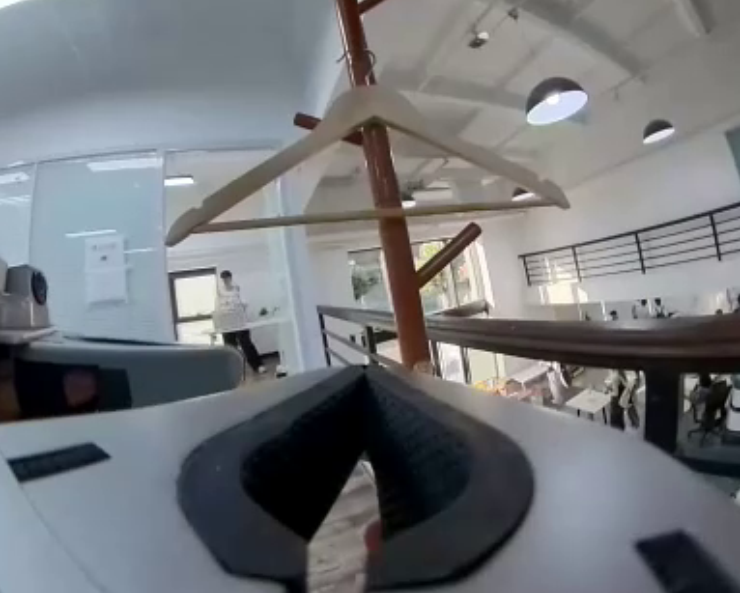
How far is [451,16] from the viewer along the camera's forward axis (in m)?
2.17

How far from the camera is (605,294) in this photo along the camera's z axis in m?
5.27

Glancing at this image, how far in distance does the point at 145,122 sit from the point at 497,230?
23.927ft

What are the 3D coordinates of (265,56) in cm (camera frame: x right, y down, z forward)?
(-111.9, -242.2, 226.0)

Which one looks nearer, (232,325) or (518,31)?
(518,31)

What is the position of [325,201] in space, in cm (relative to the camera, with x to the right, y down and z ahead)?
(-88.2, -183.0, 547.4)

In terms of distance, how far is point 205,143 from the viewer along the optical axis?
2.22 m

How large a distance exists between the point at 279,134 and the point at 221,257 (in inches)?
105.67

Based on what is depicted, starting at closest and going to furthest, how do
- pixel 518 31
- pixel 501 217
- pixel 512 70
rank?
pixel 518 31, pixel 512 70, pixel 501 217

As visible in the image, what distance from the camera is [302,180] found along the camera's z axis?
100.99 inches

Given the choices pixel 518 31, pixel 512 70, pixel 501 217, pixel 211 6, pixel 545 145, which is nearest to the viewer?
pixel 211 6

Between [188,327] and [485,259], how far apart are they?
21.052ft

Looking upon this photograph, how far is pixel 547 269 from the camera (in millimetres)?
6523

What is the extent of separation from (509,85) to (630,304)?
481.5 centimetres

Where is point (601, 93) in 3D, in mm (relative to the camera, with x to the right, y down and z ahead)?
(4294, -3337, 3589)

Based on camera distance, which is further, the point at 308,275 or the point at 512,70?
the point at 512,70

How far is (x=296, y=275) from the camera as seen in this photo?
8.006ft

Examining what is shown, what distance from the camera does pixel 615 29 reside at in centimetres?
227.6

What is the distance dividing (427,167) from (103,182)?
5.34 meters

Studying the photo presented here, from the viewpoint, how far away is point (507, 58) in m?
2.96

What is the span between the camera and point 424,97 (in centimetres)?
352.8

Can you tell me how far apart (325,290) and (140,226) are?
12.771 ft
